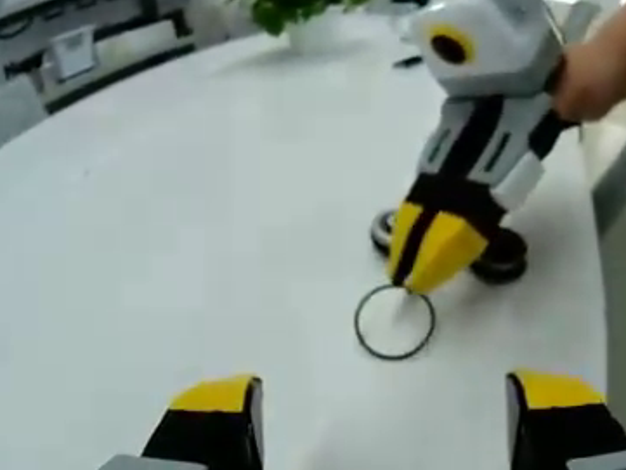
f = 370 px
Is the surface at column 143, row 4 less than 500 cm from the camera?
yes

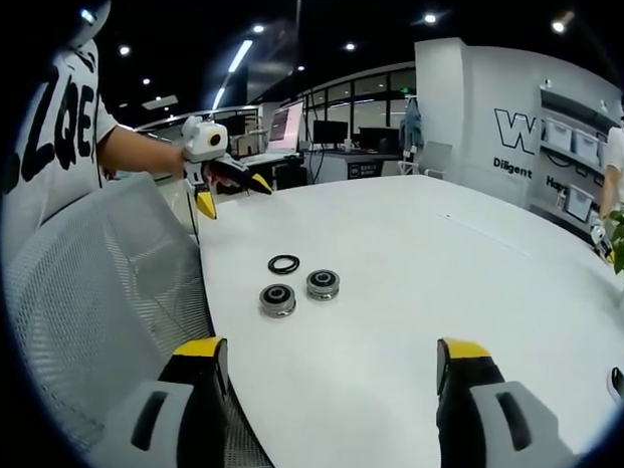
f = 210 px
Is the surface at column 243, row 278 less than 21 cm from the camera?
no

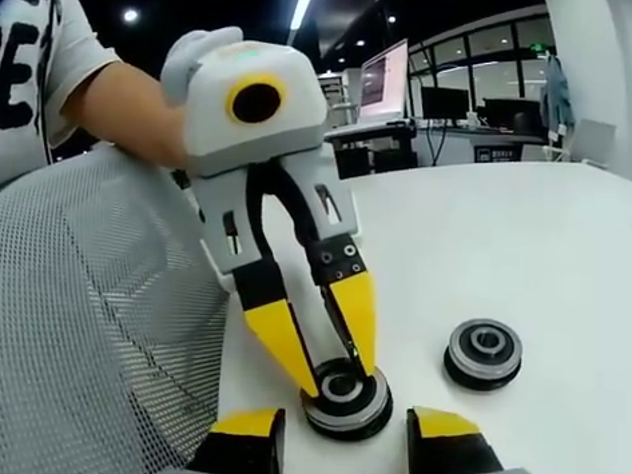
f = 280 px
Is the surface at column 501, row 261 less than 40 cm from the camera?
yes

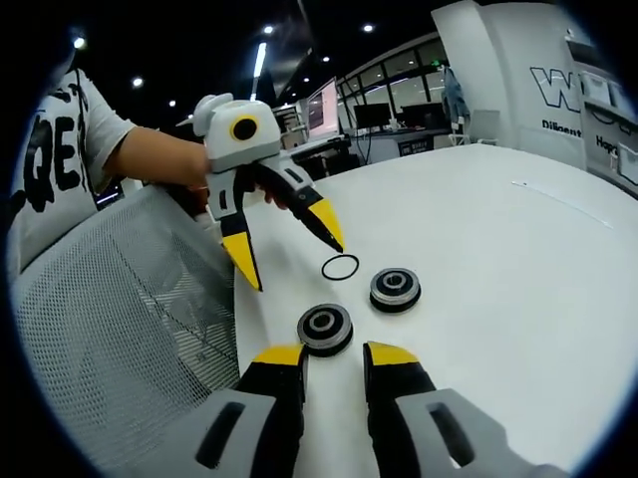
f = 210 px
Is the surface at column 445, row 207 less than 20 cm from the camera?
no

